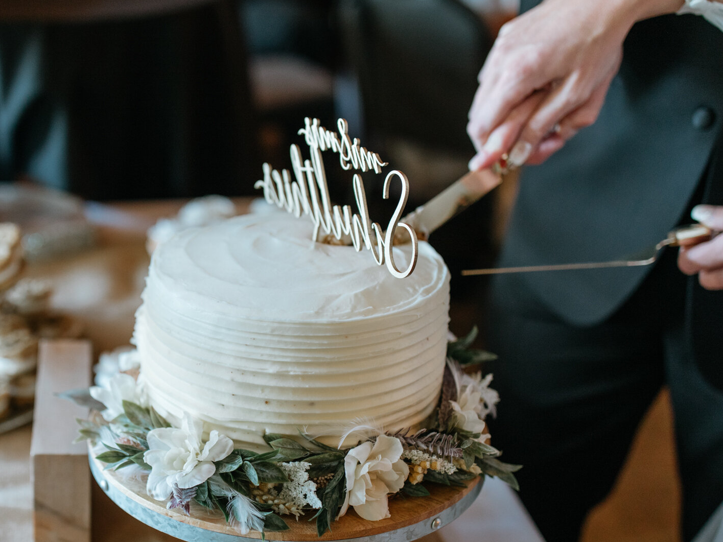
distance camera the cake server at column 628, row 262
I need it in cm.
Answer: About 121.6 cm.
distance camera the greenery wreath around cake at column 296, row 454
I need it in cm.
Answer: About 97.9 cm.
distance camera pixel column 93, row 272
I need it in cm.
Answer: About 166.8 cm.
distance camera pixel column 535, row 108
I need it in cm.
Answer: About 117.7 cm.
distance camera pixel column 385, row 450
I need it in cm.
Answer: About 99.2 cm.
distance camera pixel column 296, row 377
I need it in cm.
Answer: About 97.6 cm.
